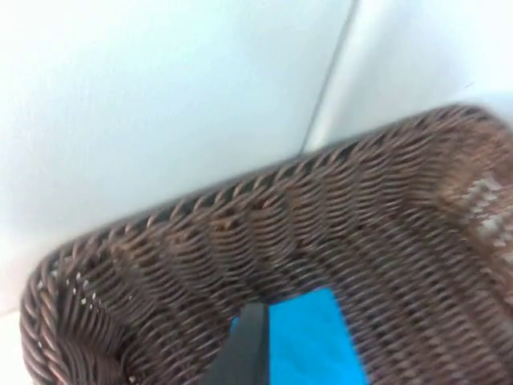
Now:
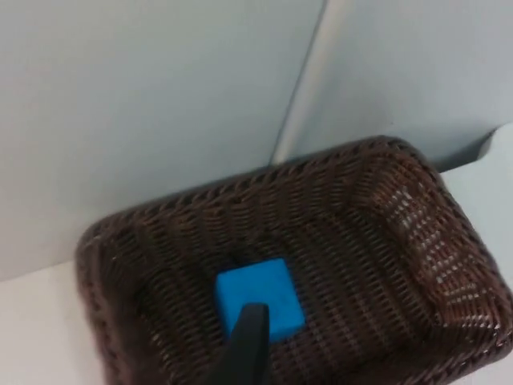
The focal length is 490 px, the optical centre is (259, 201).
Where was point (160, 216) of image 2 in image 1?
[148, 234]
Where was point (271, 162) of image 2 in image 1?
[303, 149]
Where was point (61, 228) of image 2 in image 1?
[2, 261]
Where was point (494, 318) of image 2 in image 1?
out of view
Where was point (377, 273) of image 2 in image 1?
[455, 296]
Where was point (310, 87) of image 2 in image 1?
[366, 22]
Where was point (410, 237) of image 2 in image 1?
[498, 243]
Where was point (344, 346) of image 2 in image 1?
out of view
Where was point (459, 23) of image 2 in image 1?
out of view
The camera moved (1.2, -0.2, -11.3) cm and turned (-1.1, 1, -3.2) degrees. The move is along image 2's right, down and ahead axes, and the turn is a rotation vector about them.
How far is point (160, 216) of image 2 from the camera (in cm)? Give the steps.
Same point in image 1: (148, 234)
Lens distortion: small
Without the rotation = (148, 234) rotated by (1.1, -1, 3.2) degrees = (138, 218)
Parallax in x = 138 − 160 = -22 px
Pixels from centre = 138 − 259 = -121 px
Depth = (focal length × move right − pixels from centre × move ahead) / parallax = (490 × 1.2 − (-121) × (-11.3)) / (-22) = (588 − 1367.3) / (-22) = -779.3 / (-22) = 35.4 cm
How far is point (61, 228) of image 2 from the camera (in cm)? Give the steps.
Same point in image 1: (2, 261)
Lens distortion: small
Without the rotation = (2, 261) rotated by (1.1, -1, 3.2) degrees = (-11, 237)
Parallax in x = -11 − 61 = -72 px
Pixels from centre = -11 − 259 = -270 px
Depth = (focal length × move right − pixels from centre × move ahead) / parallax = (490 × 1.2 − (-270) × (-11.3)) / (-72) = (588 − 3051) / (-72) = -2463 / (-72) = 34.2 cm
